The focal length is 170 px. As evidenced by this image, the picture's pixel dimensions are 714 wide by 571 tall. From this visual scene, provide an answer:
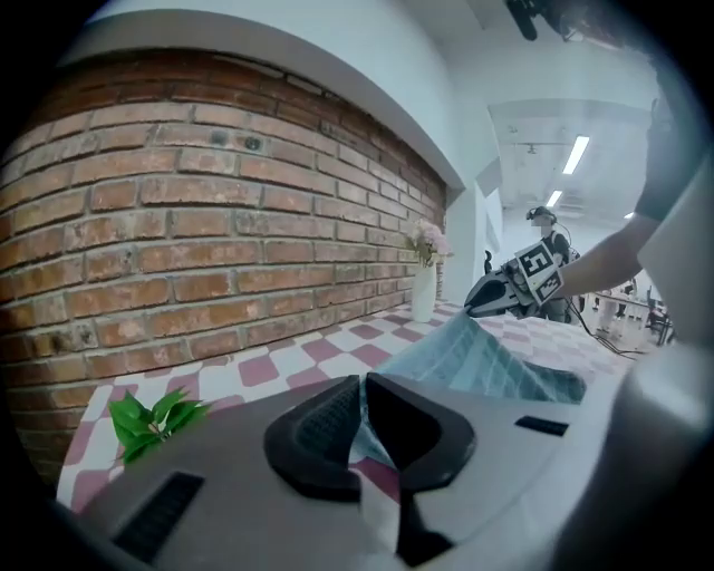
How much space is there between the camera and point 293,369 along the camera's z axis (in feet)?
0.900

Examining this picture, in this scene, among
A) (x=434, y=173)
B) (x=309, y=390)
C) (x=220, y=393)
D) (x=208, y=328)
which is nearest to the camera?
(x=309, y=390)

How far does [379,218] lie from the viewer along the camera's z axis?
55.0 centimetres

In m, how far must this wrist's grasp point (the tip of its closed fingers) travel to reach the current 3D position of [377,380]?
0.017

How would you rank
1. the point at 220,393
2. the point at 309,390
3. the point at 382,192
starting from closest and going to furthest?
the point at 309,390, the point at 220,393, the point at 382,192

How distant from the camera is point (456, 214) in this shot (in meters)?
0.928

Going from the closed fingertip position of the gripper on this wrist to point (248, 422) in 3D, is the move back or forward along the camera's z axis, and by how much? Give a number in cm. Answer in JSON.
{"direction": "back", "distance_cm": 6.0}

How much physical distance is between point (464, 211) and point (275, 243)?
42.04 inches

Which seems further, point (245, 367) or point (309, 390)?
point (245, 367)

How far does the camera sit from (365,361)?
0.311 meters

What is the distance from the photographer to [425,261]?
475 millimetres

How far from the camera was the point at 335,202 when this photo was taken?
1.382 ft

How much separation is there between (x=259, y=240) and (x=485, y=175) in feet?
4.215

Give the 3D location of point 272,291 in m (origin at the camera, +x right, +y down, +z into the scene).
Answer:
(-0.192, 0.007, 0.345)

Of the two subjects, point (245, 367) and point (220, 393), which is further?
point (245, 367)

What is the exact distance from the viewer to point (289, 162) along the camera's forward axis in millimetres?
317

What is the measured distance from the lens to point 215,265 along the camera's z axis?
0.259 metres

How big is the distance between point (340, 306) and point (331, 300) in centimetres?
3.8

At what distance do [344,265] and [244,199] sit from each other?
295 millimetres

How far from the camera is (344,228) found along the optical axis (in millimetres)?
455

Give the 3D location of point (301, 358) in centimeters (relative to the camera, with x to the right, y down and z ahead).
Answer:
(-11.6, 14.0, 31.1)

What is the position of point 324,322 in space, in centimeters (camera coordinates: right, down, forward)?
(-10.0, 9.5, 45.2)

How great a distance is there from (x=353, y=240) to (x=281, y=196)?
0.228m

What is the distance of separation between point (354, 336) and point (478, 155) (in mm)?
1236

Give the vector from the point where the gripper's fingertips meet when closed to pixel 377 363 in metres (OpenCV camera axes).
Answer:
(0.025, 0.091, 0.198)

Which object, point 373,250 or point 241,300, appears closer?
point 241,300

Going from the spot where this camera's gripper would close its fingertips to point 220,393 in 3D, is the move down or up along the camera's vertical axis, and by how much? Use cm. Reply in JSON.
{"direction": "down", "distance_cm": 10.7}
